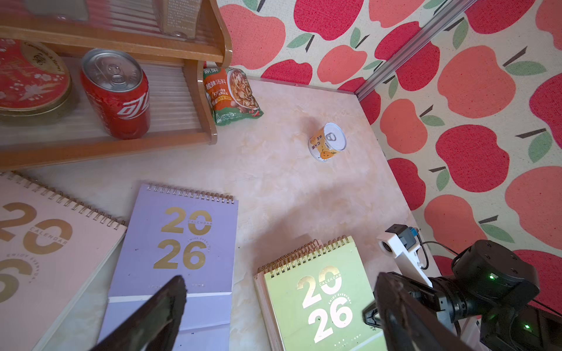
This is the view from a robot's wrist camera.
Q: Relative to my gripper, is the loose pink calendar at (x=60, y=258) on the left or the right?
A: left
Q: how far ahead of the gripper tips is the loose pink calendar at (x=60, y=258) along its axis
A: 93 mm
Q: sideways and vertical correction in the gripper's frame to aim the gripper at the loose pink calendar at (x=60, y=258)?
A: left 243 mm, then down 93 mm
